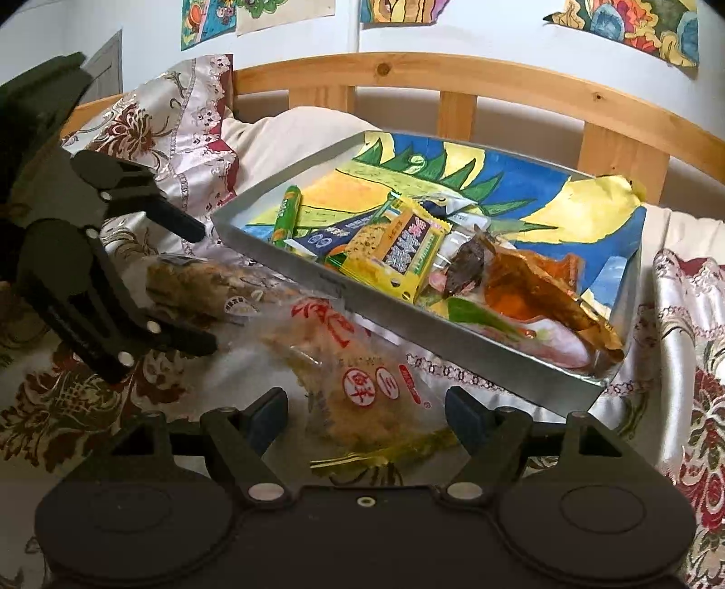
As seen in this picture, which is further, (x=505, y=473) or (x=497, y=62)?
(x=497, y=62)

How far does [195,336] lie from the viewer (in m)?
0.168

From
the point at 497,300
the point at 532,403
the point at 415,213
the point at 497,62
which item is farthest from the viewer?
the point at 497,62

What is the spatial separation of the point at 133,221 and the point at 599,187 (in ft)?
1.484

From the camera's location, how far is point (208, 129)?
1.404ft

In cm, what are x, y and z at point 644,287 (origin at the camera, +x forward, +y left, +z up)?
(18.9, -20.6, 1.9)

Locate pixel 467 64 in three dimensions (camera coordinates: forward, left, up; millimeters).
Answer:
(320, -124, 304)

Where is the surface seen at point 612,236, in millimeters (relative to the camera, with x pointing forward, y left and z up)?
(224, -207, 64)

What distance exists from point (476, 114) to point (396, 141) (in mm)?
113

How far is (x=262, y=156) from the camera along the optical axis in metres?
0.386

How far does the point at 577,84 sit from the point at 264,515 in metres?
0.449

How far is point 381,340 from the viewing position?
184mm

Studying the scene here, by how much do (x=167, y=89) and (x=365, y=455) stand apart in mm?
530

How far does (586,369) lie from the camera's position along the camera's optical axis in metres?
0.131

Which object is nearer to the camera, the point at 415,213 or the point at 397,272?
the point at 397,272

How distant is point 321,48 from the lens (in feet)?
1.490

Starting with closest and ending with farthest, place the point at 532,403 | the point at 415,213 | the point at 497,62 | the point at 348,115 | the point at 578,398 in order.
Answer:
1. the point at 578,398
2. the point at 532,403
3. the point at 415,213
4. the point at 497,62
5. the point at 348,115

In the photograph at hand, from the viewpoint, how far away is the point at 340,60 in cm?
39.6

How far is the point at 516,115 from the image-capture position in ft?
1.122

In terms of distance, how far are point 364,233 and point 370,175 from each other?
0.663 feet

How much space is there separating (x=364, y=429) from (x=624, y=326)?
0.145 m

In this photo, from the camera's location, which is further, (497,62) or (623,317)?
(497,62)

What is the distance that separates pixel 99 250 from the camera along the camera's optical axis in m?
0.129
